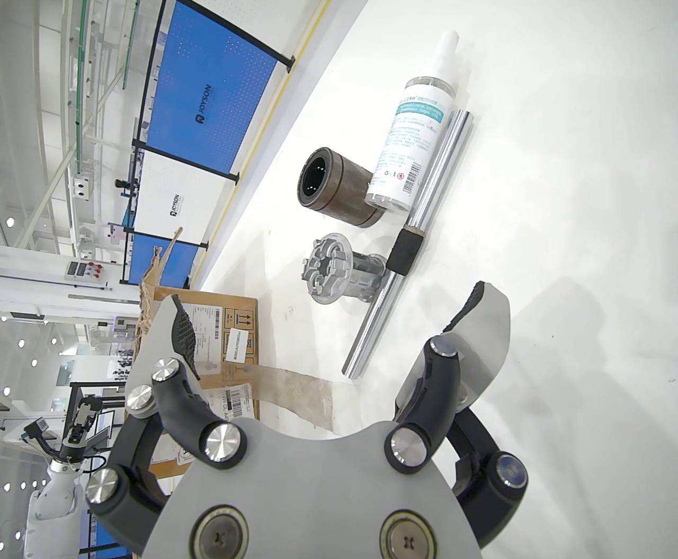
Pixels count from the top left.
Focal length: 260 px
deeper of the rod located at (432,185) and point (133,271): Point (133,271)
deeper of point (385,228) and point (140,152): Point (140,152)
deeper of point (464,34) and point (387,34): Point (387,34)
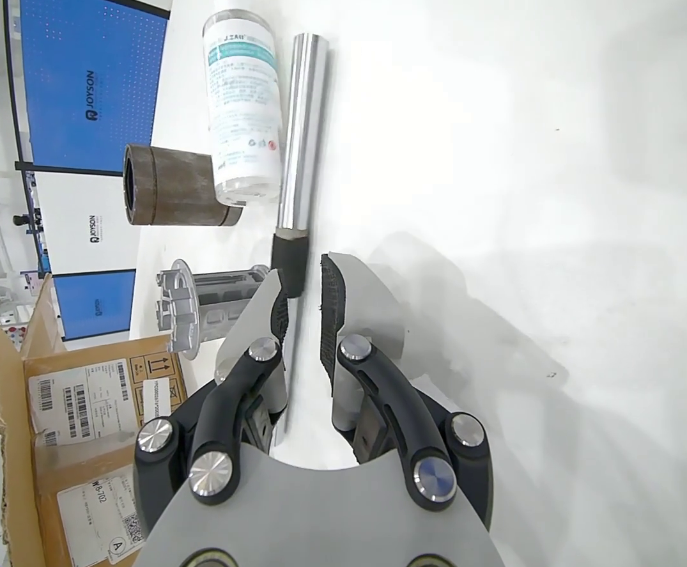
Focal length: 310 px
deeper of point (65,163) and point (55,247): Point (55,247)
deeper of point (50,4) and point (55,118): Point (55,118)
deeper of point (32,161) and point (66,197): Point (66,197)
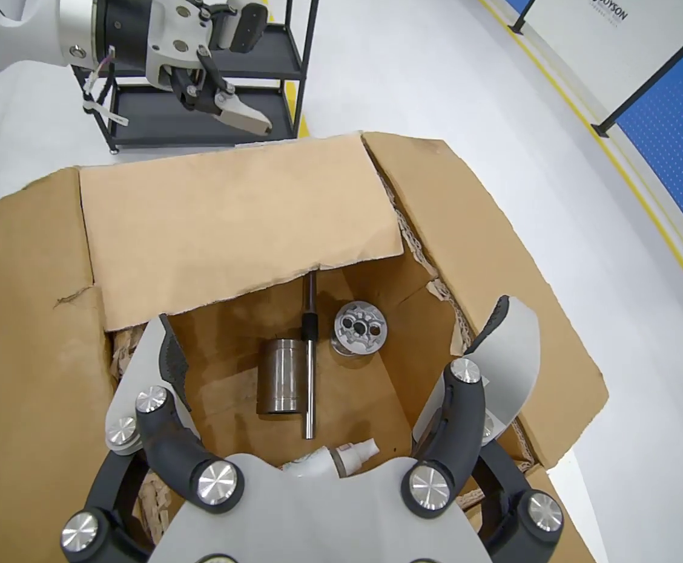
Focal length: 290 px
deeper of the rod located at (310,364) and point (608,194): Point (608,194)
deeper of point (384,230) and point (553,37): Point (553,37)
deeper of point (607,71) and point (63,410): Point (607,71)
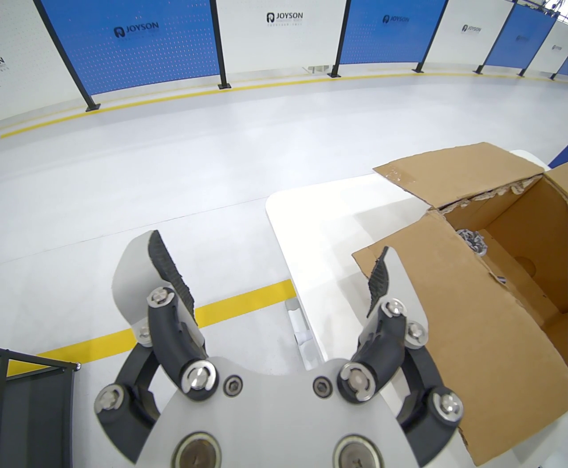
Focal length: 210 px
deeper of point (310,227) and point (47,232): Point (47,232)
deeper of point (194,222) and point (92,324): Point (194,222)
deeper of point (315,117) and point (78,387): Point (315,117)
